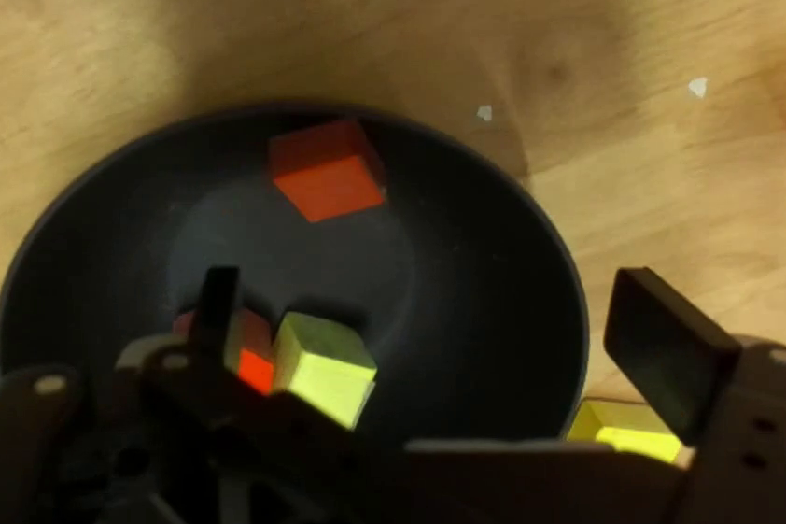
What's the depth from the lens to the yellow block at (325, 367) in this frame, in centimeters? around 23.2 centimetres
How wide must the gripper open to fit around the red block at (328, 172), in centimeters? around 3.2 centimetres
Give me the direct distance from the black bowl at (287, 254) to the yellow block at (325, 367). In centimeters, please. around 4.5 centimetres
